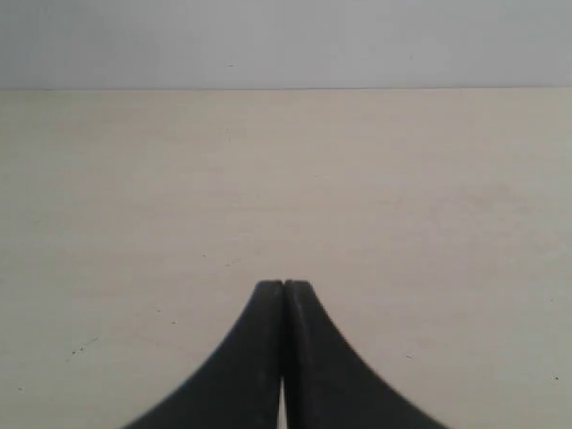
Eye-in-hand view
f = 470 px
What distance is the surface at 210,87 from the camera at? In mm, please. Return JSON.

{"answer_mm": 648}

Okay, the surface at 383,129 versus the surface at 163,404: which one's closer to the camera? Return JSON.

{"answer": "surface at 163,404"}

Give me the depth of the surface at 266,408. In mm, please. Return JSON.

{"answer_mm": 66}

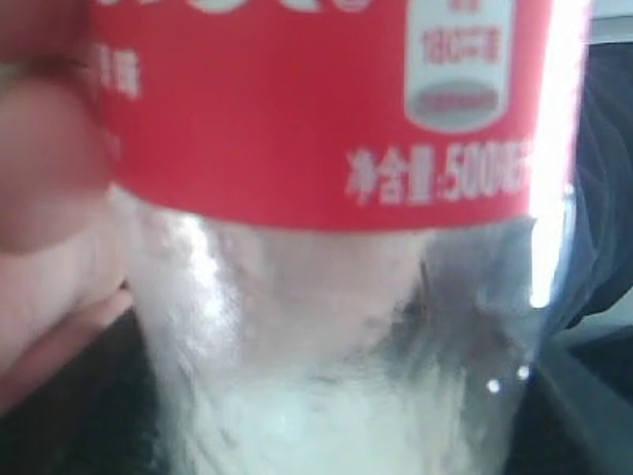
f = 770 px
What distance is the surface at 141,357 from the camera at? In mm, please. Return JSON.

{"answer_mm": 98}

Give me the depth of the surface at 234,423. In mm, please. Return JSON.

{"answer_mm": 86}

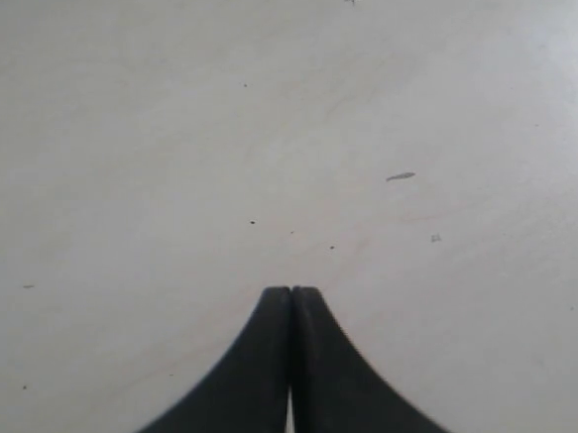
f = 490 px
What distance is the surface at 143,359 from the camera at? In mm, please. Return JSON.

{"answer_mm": 194}

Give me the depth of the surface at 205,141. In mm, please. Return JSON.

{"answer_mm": 229}

